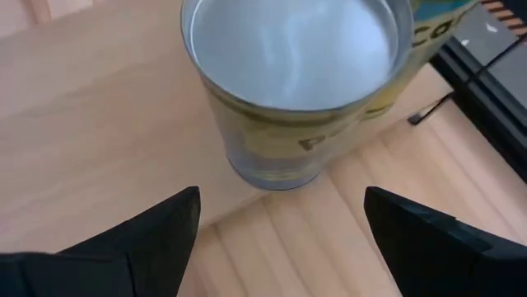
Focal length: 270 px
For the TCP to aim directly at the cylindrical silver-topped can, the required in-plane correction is 0.5 centimeters to the right and 5.8 centimeters up.
